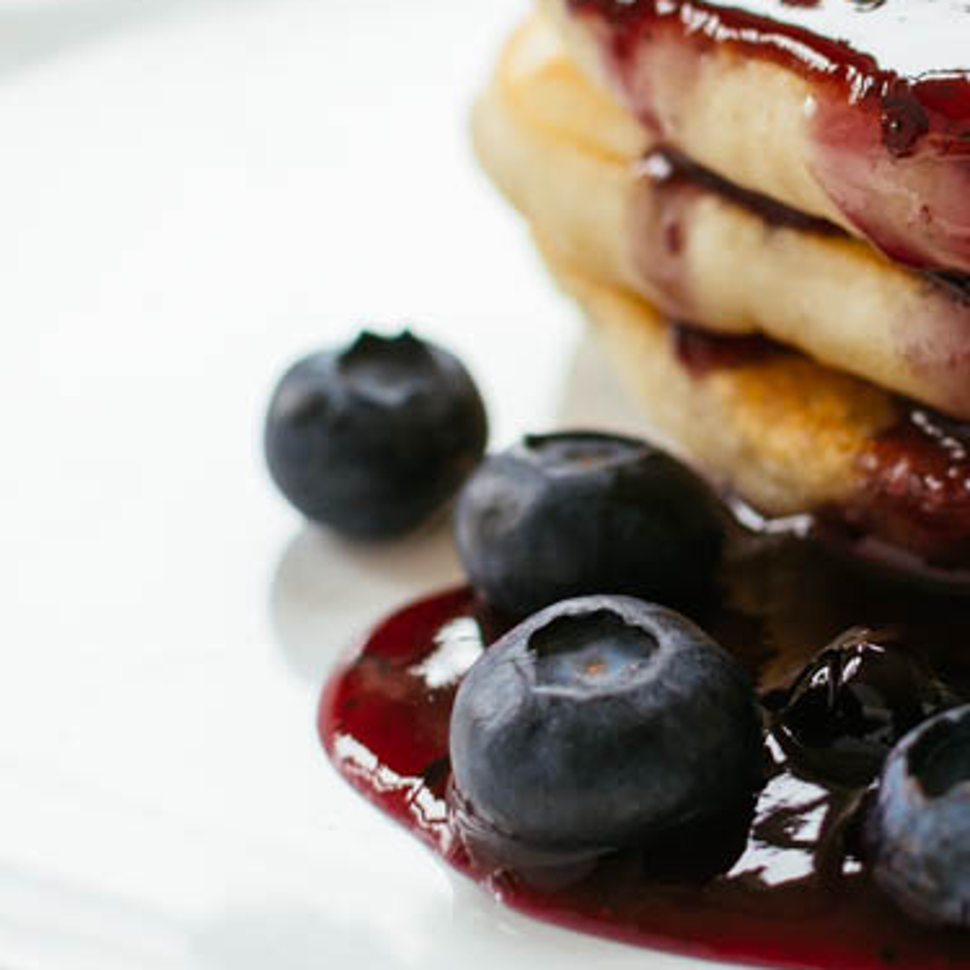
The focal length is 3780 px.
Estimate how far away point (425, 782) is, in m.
0.199
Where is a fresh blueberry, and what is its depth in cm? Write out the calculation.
Location: (601, 728)
Edges: (451, 751), (756, 704)
Size in pixels = √((756 - 451)² + (751 - 704)²) = 309 px
Actual size ≈ 1.6 cm
Distance = focal length × actual size / size in pixels = 3780 × 1.6 / 309 = 19.6 cm
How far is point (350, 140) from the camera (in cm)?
26.8
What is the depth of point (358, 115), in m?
0.272
